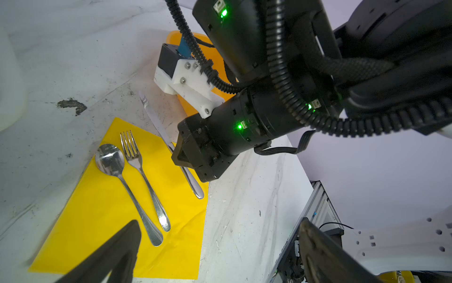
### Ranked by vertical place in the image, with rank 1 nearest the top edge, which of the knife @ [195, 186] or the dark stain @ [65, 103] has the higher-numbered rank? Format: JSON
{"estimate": "the knife"}

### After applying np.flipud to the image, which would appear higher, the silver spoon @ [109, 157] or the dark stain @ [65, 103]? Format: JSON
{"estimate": "the silver spoon"}

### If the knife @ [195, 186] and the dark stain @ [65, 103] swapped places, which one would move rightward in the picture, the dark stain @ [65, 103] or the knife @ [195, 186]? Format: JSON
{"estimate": "the dark stain"}

